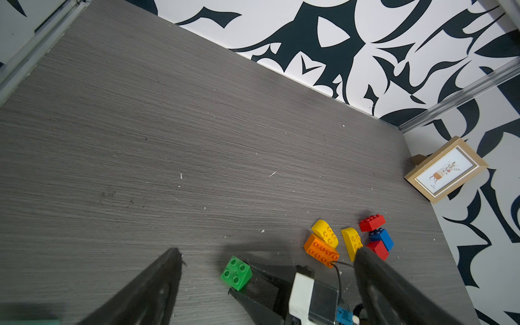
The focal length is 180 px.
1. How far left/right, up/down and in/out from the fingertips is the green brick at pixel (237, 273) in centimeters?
3.9 to the left, then 16.7 down, then 9.7 forward
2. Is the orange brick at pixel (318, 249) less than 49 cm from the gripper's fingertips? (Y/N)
Y
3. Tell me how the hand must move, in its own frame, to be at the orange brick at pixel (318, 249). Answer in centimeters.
10.4 to the right, then 22.2 down, then 17.6 forward
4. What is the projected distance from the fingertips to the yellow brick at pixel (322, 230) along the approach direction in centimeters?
21.4
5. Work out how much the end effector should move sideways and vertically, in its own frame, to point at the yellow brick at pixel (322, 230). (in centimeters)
12.1 to the right, then 21.6 down
